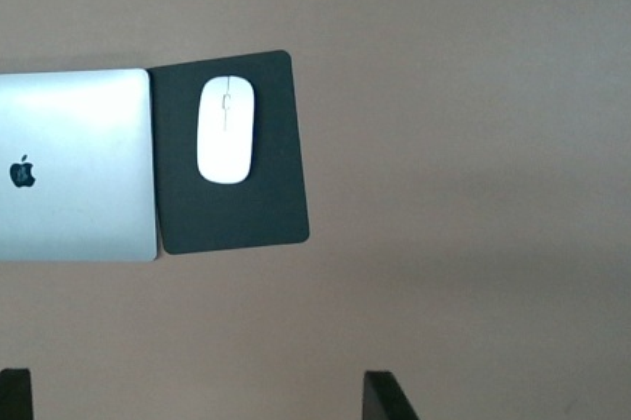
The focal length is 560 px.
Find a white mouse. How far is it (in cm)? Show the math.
Pixel: (225, 102)
Opposite edges: (223, 183), (227, 76)
Apparent size = √((227 − 223)² + (183 − 76)²) = 107 px
True size ≈ 11.4 cm
Distance from the camera = focal length × true size ÷ apparent size = 560 × 11.4 ÷ 107 = 59.7 cm
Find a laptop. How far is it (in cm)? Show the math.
Pixel: (26, 167)
Opposite edges: (20, 75), (27, 260)
Apparent size = √((27 − 20)² + (260 − 75)²) = 185 px
True size ≈ 20.9 cm
Distance from the camera = focal length × true size ÷ apparent size = 560 × 20.9 ÷ 185 = 63.3 cm
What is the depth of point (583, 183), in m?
0.579
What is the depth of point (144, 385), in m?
0.657
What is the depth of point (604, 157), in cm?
57.4
